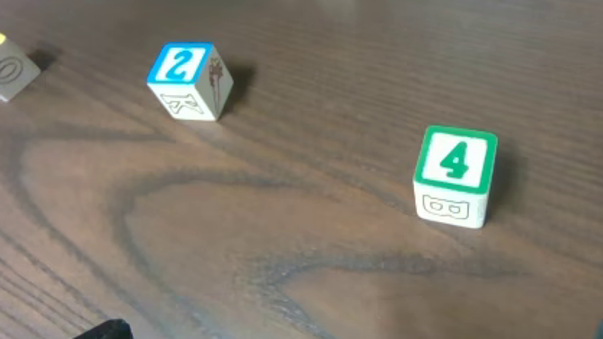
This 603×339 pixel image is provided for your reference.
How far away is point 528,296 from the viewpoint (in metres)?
0.175

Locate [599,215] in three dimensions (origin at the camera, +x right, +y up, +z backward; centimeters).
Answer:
(12.6, -1.9, -18.4)

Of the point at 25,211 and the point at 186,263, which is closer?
the point at 186,263

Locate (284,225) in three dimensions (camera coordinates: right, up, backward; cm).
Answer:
(-0.7, -2.6, -22.2)

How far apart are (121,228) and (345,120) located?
0.413ft

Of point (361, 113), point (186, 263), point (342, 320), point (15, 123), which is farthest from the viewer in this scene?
point (15, 123)

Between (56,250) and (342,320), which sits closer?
(342,320)

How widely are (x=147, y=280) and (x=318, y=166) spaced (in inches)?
3.79

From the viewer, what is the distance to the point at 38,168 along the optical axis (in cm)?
28.6

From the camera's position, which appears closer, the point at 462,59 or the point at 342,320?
the point at 342,320

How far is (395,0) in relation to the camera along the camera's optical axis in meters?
0.285

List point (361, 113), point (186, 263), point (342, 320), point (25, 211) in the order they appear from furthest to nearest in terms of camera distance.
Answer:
point (25, 211)
point (361, 113)
point (186, 263)
point (342, 320)

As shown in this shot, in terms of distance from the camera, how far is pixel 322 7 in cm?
29.8

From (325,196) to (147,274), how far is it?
0.091m

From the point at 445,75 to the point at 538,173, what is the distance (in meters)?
0.074

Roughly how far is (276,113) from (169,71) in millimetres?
58

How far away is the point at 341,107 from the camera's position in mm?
251

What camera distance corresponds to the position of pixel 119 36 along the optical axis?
33.4 centimetres

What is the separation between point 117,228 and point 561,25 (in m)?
0.258

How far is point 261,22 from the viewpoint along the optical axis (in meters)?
0.305

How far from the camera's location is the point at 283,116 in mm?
258

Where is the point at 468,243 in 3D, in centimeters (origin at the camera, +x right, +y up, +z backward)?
(7.1, -3.1, -19.3)

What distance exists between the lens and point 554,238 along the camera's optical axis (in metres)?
0.184
